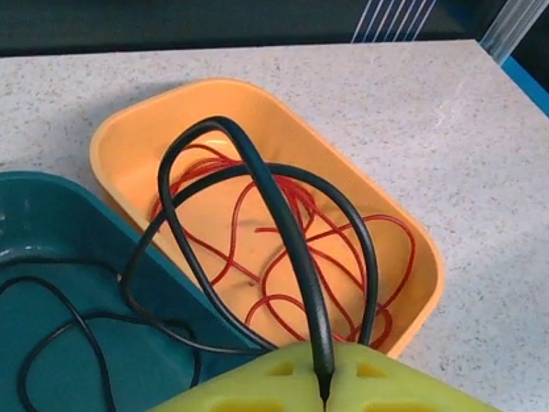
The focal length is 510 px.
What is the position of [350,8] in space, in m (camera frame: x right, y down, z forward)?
(0.090, -0.234, 0.593)

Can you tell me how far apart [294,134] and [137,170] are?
125 millimetres

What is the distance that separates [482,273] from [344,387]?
1.395ft

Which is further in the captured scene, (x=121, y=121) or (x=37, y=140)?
(x=37, y=140)

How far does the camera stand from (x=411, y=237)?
370 millimetres

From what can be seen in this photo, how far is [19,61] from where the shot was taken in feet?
1.49

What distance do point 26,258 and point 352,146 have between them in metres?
0.31

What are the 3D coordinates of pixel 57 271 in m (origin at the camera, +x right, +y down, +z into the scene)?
(-0.139, 0.042, 0.342)

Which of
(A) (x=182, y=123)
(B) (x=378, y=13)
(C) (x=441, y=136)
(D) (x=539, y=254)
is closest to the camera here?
(A) (x=182, y=123)

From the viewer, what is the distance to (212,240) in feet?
1.29

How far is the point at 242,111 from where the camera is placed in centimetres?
42.9

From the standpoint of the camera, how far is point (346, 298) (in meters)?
0.39

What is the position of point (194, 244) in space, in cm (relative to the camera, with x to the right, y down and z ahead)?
(-5.8, 2.8, 38.6)

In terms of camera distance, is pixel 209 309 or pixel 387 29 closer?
pixel 209 309

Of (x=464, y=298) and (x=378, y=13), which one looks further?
(x=378, y=13)

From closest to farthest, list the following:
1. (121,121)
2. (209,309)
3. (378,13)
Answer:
(209,309), (121,121), (378,13)

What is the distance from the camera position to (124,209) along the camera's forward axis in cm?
31.4

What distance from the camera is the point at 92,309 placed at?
0.34m

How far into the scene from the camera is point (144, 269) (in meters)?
0.31

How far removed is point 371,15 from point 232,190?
33.2 centimetres

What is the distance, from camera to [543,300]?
1.502 feet

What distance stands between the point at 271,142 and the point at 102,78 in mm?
168

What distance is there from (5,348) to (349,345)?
0.28 meters
